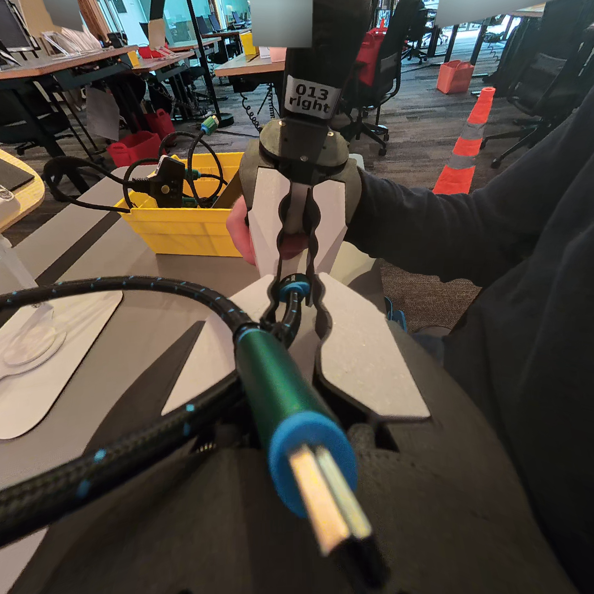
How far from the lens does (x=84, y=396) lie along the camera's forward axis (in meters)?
0.305

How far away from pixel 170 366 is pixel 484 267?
403mm

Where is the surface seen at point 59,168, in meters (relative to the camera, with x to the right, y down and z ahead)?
(-2.049, -1.106, 2.150)

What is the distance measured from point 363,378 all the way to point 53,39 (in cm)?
311.1

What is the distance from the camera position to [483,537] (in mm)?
41

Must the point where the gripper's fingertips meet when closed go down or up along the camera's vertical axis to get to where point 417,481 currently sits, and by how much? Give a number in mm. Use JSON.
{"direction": "down", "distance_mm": 46}

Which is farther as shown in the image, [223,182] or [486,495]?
[223,182]

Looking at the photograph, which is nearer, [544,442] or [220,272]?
[544,442]

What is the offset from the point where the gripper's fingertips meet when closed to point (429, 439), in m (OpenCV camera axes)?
(0.030, 0.043, -0.085)

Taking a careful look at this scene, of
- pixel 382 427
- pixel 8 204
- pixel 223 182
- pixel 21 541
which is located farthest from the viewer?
pixel 223 182

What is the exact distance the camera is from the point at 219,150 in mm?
2801

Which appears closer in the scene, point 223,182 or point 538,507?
point 538,507

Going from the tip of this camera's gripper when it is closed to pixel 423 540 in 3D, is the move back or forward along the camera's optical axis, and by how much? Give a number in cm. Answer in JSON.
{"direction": "back", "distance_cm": 10.2}

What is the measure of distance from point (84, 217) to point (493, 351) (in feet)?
2.703

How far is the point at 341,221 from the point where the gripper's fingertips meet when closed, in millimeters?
63

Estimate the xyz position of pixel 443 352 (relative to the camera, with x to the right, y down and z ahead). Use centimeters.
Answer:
(20.1, 7.6, 34.1)

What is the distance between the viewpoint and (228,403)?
2.57 inches

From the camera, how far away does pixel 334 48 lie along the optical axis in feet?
0.497

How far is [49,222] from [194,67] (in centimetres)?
441.1

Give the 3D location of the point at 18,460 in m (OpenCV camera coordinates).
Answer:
(-0.296, 0.173, 0.265)

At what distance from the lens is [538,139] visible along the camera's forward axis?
200.0cm

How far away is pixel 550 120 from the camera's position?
1.835 meters

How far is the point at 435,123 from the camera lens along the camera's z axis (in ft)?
9.118

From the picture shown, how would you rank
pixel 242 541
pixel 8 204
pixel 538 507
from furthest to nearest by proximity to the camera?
pixel 8 204 > pixel 538 507 > pixel 242 541

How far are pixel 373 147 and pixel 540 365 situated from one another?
2836mm

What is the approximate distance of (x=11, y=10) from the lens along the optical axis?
2.073 m

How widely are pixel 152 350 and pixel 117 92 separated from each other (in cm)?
335.2
